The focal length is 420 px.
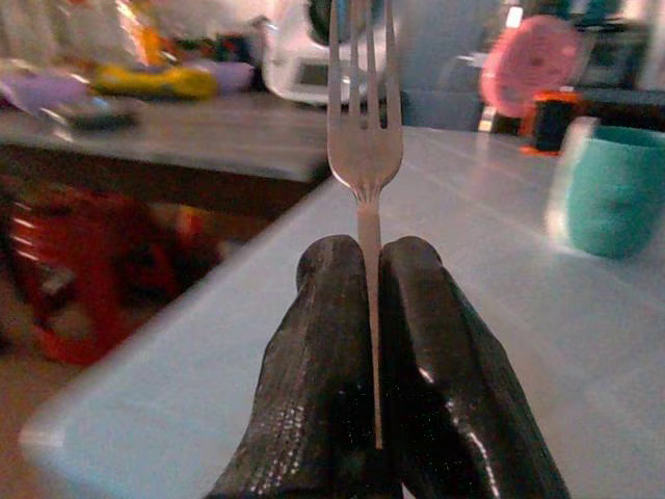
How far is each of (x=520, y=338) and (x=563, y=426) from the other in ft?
0.201

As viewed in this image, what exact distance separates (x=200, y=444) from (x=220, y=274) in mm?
139

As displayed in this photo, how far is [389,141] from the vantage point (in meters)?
0.123

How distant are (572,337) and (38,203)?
1.171 m

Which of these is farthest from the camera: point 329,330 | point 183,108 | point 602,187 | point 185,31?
point 185,31

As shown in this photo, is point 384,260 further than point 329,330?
Yes

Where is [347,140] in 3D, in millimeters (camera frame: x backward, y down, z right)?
(-124, -30, 4)

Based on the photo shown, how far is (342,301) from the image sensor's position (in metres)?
0.069

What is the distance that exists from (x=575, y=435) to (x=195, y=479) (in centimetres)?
16.3

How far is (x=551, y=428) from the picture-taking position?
18.8 cm

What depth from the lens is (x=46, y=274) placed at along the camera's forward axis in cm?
110.5

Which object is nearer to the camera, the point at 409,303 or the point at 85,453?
the point at 409,303

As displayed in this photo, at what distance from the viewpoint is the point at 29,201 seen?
103.3 centimetres

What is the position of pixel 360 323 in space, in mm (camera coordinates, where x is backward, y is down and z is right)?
(-66, 13, 4)

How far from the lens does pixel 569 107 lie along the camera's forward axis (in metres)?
0.598

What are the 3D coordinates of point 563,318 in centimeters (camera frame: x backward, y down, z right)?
(-26.1, 4.7, 14.4)

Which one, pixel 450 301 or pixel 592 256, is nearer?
pixel 450 301

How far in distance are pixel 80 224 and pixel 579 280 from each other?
98.8 cm

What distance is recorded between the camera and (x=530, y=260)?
32.8 cm

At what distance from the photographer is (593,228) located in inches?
12.66

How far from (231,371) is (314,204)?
23.9 centimetres

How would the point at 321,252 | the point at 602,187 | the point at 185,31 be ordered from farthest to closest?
the point at 185,31 > the point at 602,187 > the point at 321,252

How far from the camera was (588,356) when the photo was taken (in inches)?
9.09
